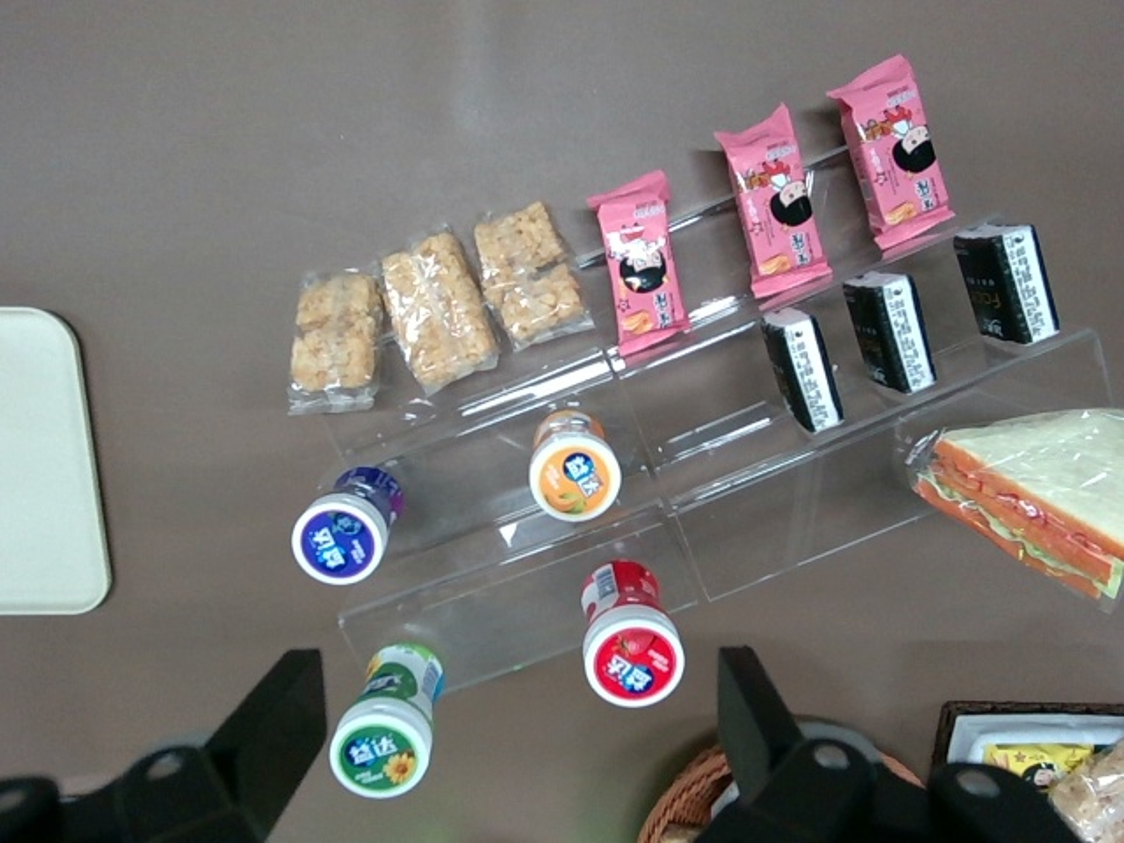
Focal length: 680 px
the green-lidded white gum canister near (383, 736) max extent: 92 millimetres.
